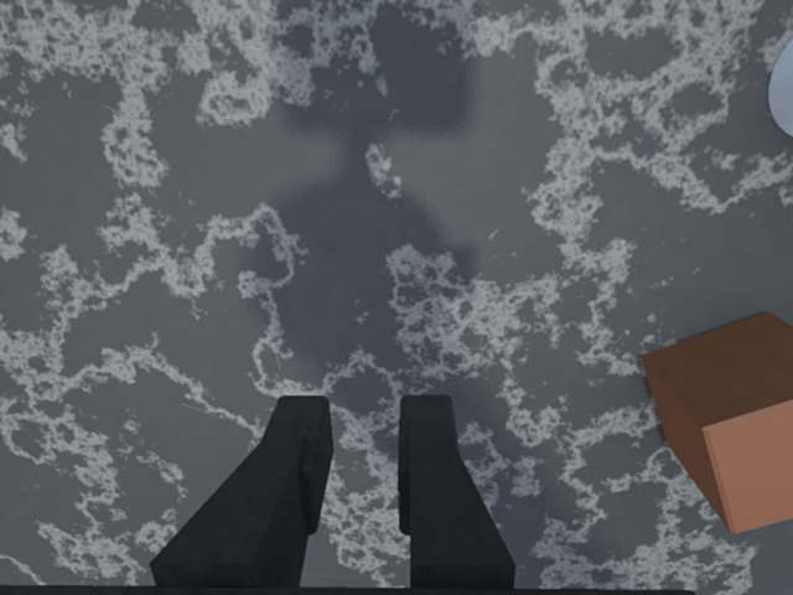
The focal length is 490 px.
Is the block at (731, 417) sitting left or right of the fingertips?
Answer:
right
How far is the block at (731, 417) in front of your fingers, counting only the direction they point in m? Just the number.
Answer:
0.055
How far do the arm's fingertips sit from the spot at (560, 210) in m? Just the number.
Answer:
0.128
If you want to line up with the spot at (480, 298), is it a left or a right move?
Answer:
right
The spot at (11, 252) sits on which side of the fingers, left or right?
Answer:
left
